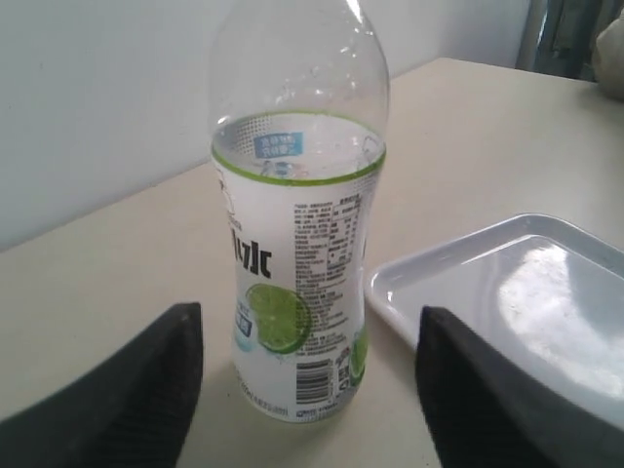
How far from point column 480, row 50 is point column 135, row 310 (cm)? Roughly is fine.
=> 96
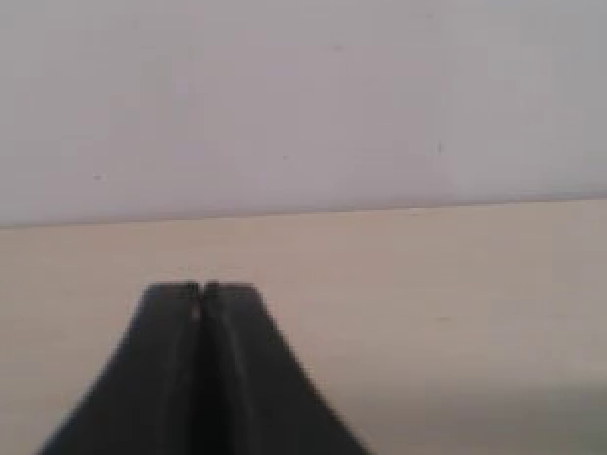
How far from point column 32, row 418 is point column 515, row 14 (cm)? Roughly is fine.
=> 41
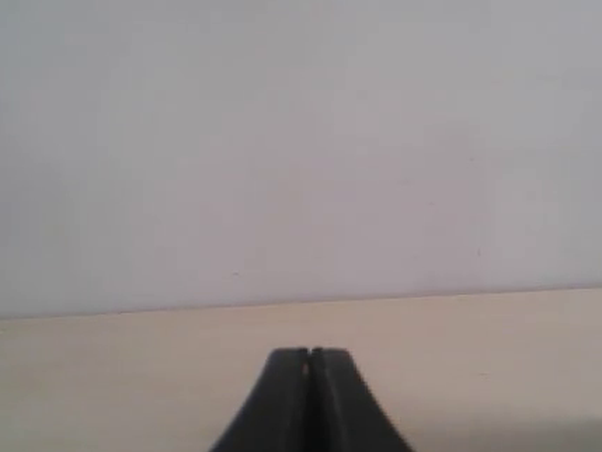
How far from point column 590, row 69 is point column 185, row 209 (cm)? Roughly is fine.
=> 39
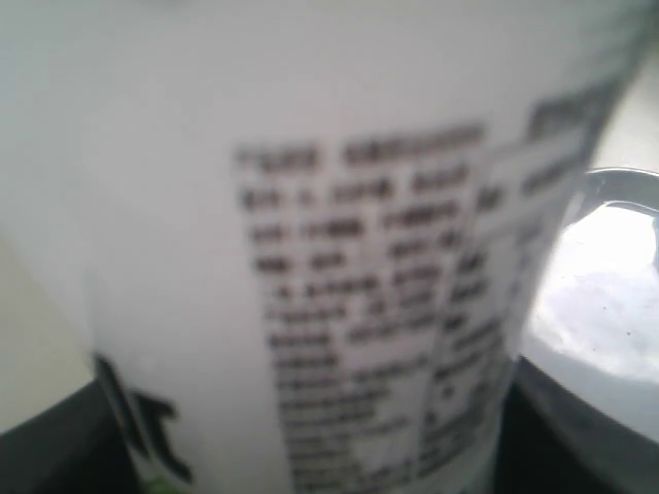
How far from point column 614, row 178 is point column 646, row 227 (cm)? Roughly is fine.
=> 4
